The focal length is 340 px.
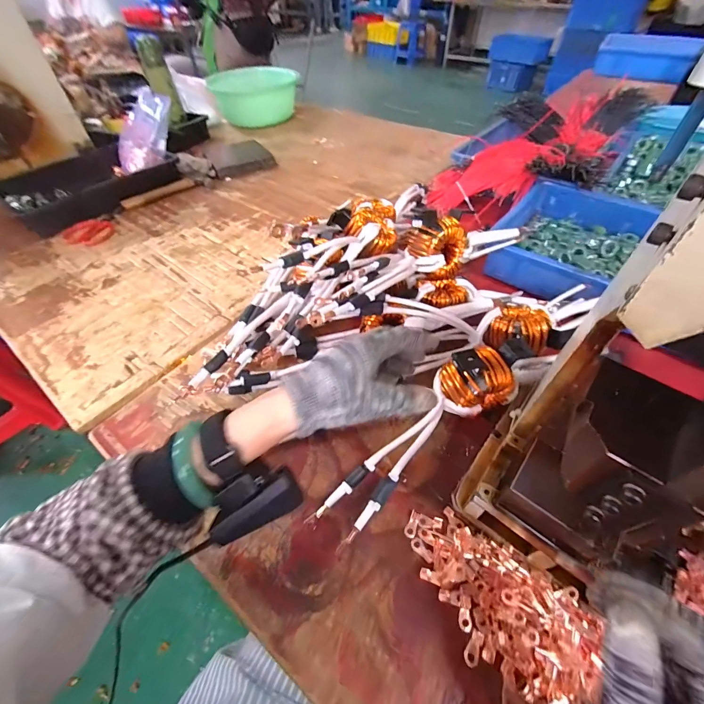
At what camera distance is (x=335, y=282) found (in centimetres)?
49.2

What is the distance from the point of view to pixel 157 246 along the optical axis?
694mm

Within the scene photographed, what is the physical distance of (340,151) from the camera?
3.301 feet

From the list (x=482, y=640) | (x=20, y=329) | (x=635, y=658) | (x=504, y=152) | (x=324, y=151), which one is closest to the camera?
(x=635, y=658)

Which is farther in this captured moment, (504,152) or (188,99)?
(188,99)

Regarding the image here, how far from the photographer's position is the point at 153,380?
1.546 feet

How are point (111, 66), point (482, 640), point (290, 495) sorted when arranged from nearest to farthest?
1. point (290, 495)
2. point (482, 640)
3. point (111, 66)

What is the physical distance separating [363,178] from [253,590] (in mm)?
830

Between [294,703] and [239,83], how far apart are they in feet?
4.79

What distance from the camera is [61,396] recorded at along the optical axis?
0.46 metres

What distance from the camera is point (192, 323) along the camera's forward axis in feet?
1.78

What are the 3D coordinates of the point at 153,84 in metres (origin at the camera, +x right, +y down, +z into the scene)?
(-0.570, -0.767, 0.963)

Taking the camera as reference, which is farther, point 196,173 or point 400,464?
point 196,173

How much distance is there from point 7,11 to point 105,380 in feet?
2.65

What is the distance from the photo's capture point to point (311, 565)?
1.074 feet

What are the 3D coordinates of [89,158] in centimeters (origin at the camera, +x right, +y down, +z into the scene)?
(-68.4, -50.5, 87.4)

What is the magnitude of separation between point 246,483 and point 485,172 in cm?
76.8

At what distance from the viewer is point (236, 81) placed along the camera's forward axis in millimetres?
1074

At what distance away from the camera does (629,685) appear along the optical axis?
16.1cm

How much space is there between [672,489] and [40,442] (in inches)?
67.54

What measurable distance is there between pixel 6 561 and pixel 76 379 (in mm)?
332

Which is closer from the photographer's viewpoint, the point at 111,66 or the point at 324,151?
the point at 324,151

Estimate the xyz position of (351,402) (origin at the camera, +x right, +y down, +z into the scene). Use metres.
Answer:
(-0.001, 0.038, 0.249)
